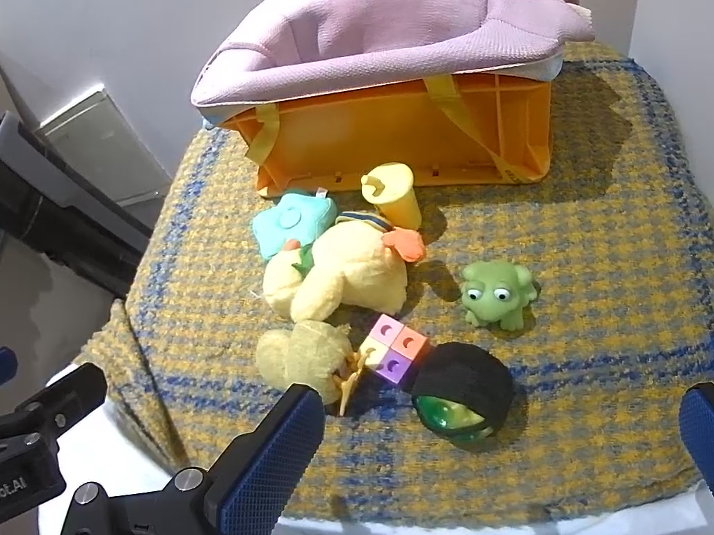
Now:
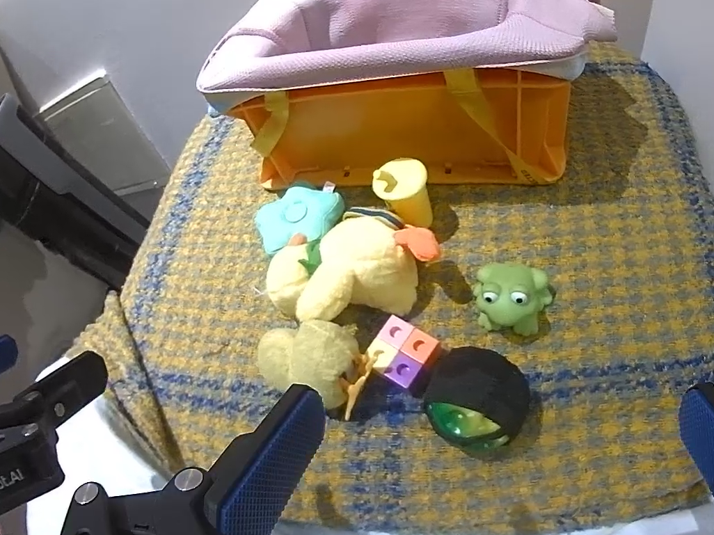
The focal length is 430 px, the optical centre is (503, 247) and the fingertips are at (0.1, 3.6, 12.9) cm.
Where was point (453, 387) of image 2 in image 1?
[438, 382]
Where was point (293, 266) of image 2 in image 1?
[287, 270]
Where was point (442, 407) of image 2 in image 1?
[428, 400]
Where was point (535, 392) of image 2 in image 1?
[521, 385]
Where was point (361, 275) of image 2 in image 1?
[350, 276]
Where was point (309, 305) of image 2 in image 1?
[302, 306]
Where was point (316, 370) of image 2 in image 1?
[310, 368]
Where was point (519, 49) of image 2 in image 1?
[494, 54]
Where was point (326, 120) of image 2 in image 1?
[316, 128]
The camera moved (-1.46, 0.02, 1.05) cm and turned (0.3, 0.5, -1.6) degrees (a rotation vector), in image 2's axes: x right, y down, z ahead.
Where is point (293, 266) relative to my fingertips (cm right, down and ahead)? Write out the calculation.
In image 1: (287, 270)
Lens distortion: too large to triangulate
Depth by eye: about 27.4 cm
Right of the camera: about -14.7 cm
Down from the camera: about 1.3 cm
From the fingertips = (right, down, depth) - fingertips = (-14.7, 1.3, 27.4) - (0.1, 3.6, 12.9) = (-14.8, -2.3, 14.5) cm
Between the fingers? no
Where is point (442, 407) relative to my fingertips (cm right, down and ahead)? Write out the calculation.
In image 1: (428, 400)
Lens distortion: too large to triangulate
Depth by eye: about 22.2 cm
Right of the camera: about -3.3 cm
Down from the camera: about 8.7 cm
From the fingertips = (right, down, depth) - fingertips = (-3.3, 8.7, 22.2) - (0.1, 3.6, 12.9) = (-3.4, 5.1, 9.3) cm
Between the fingers? no
